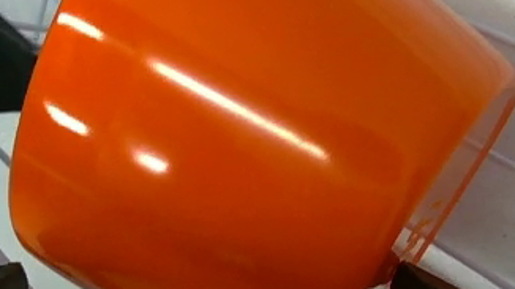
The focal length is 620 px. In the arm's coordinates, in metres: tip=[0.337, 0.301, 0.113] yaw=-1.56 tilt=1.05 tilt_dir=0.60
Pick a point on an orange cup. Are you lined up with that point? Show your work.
Orange cup: at (258, 122)
Where the gripper would land, going straight down: (204, 261)
Gap right in the picture: about 0.034 m
Gap up in the picture: about 0.032 m
Picture right, in the arm's axes = (cos(yaw), sin(yaw)) = (cos(-1.56), sin(-1.56)) = (0.011, -1.000)
Picture up, in the arm's axes = (-sin(yaw), cos(yaw)) = (1.000, 0.011)
Move = gap right * picture right + gap up * picture up = 0.034 * (0.011, -1.000) + 0.032 * (1.000, 0.011) = (0.032, -0.034) m
Target = tip + move = (0.337, 0.301) + (0.032, -0.034) = (0.369, 0.267) m
Length of the move = sqrt(0.032^2 + (-0.034)^2) = 0.047 m
Lined up (within 0.02 m)? 0.047 >= 0.02, so no
